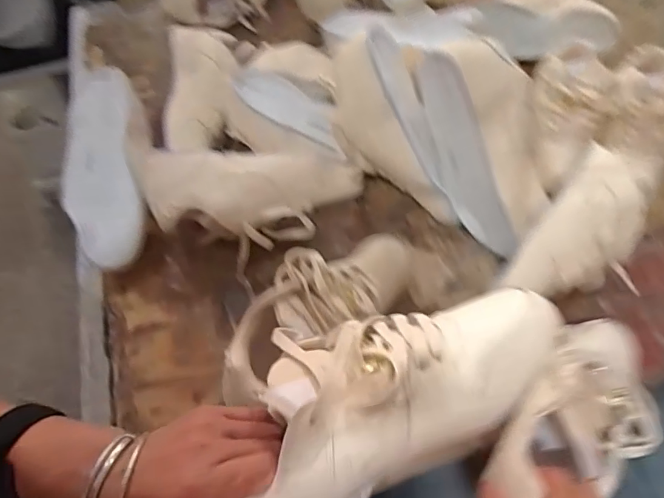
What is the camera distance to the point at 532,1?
29.40 inches

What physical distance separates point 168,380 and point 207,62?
0.398 meters

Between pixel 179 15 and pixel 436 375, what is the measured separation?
2.590 ft

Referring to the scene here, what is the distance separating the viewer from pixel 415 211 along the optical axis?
617mm

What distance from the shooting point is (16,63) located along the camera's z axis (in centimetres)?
124.9

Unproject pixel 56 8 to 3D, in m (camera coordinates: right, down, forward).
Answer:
(-0.665, -0.580, 1.178)

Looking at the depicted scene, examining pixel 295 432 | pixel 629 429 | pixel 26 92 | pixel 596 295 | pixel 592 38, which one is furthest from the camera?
pixel 26 92

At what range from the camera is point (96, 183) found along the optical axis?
596 mm

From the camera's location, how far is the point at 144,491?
279 millimetres

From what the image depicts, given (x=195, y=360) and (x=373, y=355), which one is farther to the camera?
(x=195, y=360)

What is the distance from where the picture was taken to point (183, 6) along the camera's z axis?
82.3cm

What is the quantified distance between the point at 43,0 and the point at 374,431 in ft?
4.379

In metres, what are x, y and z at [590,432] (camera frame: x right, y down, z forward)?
(0.211, 0.150, 0.394)

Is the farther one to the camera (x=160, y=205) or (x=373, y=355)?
(x=160, y=205)

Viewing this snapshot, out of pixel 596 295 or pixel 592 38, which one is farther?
pixel 592 38

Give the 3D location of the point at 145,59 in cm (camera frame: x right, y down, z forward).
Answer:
(-30.1, -30.7, 78.8)

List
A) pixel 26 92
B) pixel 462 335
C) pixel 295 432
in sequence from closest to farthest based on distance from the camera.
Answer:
1. pixel 295 432
2. pixel 462 335
3. pixel 26 92

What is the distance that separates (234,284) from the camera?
0.578m

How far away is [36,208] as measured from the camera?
5.595 ft

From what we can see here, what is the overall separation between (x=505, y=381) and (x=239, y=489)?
162 millimetres

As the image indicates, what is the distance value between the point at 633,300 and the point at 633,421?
196 mm

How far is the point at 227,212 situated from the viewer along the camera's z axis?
51.6cm

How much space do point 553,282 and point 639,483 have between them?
218 millimetres
